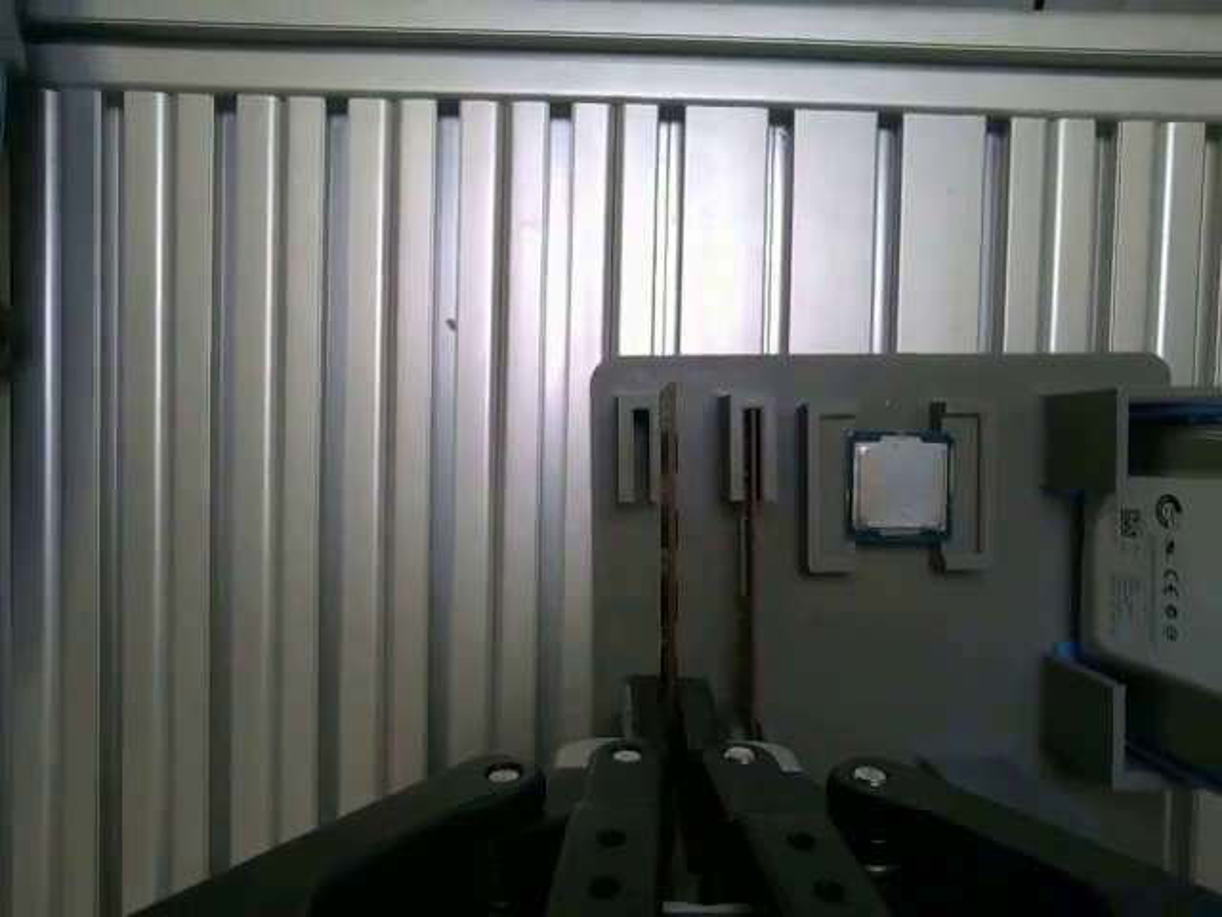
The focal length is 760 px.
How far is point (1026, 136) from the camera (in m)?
0.27
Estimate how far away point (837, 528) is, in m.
0.26
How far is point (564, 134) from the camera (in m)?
0.27
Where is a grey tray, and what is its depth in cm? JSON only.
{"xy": [898, 652], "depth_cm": 26.6}
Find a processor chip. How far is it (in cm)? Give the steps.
Position in the image: (898, 484)
Endpoints: (898, 541), (900, 434)
Size in pixels = sqrt((900 - 898)^2 + (541 - 434)^2) = 107 px
Physical size ≈ 3.6 cm
Depth = focal length * physical size / size in pixels = 760 * 3.6 / 107 = 25.6 cm
